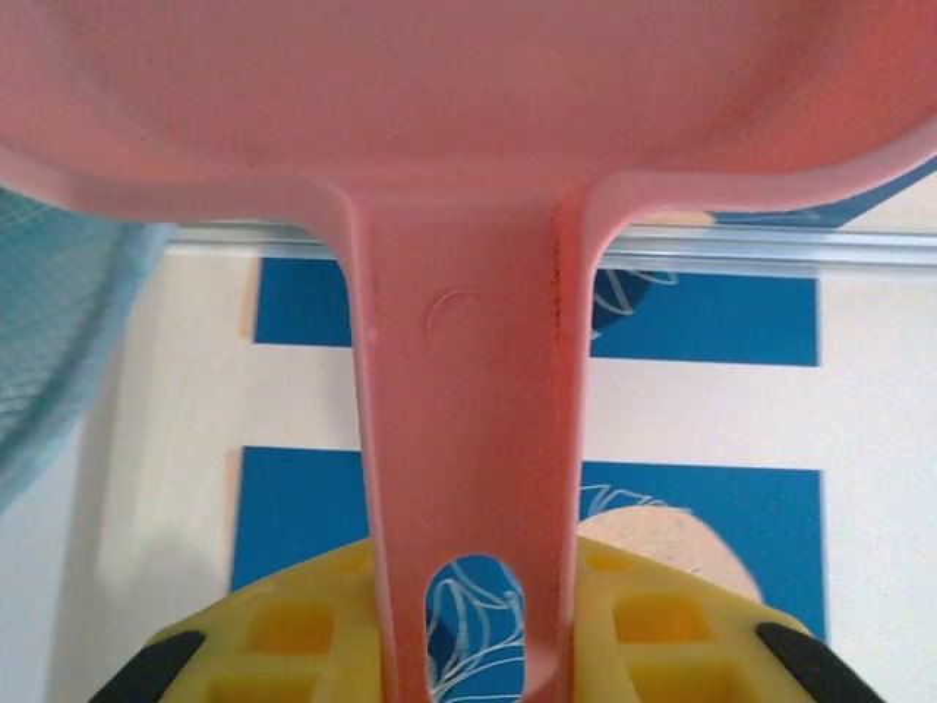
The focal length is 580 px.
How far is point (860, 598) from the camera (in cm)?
58.7
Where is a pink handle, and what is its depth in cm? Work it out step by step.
Location: (470, 286)
Endpoints: (365, 448), (579, 448)
Size in pixels = 579 - 365 = 214 px
Actual size ≈ 2.5 cm
Distance = focal length · actual size / size in pixels = 580 · 2.5 / 214 = 6.8 cm
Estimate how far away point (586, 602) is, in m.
0.072
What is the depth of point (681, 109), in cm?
9.2
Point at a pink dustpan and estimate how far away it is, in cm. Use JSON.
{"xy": [466, 147], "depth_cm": 9.1}
